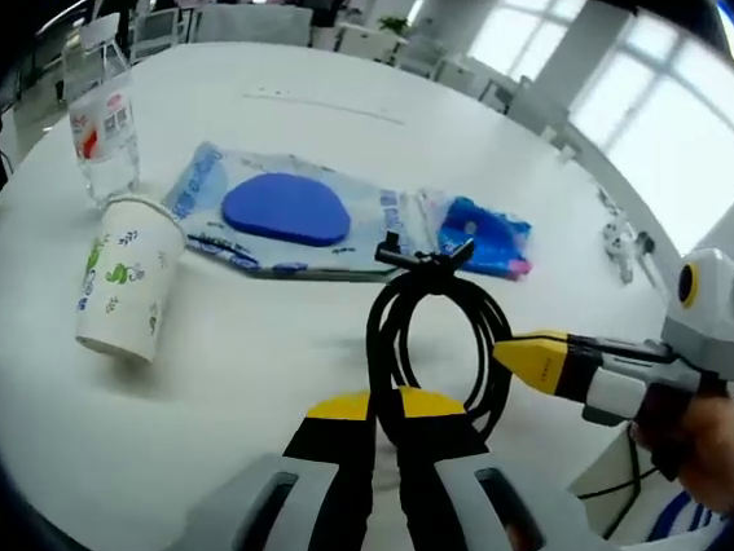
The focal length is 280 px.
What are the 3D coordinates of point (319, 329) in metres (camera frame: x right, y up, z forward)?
(-0.032, -0.036, 0.180)

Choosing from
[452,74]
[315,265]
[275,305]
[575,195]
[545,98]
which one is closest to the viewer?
[275,305]

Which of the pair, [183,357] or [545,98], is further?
[545,98]

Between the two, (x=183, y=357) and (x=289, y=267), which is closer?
(x=183, y=357)

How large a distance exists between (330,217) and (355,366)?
0.403 feet

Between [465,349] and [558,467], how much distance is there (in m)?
0.16

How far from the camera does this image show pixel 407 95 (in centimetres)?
58.0

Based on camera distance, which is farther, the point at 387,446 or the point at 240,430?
the point at 387,446

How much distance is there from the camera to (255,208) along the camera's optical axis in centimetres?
20.7

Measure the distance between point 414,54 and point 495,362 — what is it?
320.4 centimetres

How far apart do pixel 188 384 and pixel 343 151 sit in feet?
0.97

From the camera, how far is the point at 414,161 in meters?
0.36

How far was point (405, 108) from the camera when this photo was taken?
502mm

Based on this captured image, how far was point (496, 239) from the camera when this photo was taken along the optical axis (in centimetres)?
28.7

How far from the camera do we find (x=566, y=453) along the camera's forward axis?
169 millimetres

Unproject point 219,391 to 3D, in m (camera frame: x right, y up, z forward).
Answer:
(-0.088, -0.068, 0.135)

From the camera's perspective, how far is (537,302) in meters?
0.27

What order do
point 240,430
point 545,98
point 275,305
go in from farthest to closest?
point 545,98 → point 275,305 → point 240,430

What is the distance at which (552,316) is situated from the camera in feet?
0.88

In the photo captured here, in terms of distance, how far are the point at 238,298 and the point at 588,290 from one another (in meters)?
0.48

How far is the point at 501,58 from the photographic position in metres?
2.40

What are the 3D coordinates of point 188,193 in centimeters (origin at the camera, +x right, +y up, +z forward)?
(-14.9, 6.8, 18.6)

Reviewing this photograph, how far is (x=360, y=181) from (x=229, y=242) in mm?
142
